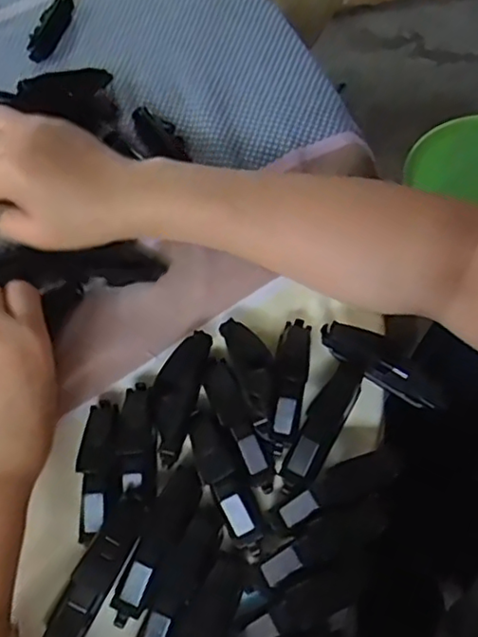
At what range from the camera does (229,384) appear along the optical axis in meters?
0.348

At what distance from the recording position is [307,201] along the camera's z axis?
37.1cm

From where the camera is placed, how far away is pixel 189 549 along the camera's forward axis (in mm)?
314

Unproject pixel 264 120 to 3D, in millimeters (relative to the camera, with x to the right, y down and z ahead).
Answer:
(19, -152, 481)

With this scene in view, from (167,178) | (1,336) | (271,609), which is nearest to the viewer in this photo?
(271,609)

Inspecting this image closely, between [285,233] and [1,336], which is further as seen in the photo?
[285,233]

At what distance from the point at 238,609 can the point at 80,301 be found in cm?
20.4

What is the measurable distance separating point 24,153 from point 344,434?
0.240m

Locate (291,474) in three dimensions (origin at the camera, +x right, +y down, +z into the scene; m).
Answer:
(0.028, 0.082, 0.332)

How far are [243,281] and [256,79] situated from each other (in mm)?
212

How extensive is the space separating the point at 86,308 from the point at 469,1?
73.71 inches

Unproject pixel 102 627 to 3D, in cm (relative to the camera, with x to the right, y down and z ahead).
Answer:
(-6.5, 14.8, 30.5)

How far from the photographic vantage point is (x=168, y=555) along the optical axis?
31.0cm

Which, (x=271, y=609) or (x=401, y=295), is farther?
(x=401, y=295)

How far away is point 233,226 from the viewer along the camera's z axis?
37.4 centimetres

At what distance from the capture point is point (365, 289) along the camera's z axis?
0.379 m

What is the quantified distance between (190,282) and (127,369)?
6.8 cm

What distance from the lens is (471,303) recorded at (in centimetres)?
35.7

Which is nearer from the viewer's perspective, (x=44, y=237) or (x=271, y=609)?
(x=271, y=609)

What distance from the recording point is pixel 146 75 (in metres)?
0.523

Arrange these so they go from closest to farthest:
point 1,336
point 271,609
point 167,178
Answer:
point 271,609 → point 1,336 → point 167,178

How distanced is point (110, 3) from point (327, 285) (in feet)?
1.251

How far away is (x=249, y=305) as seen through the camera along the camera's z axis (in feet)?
1.284
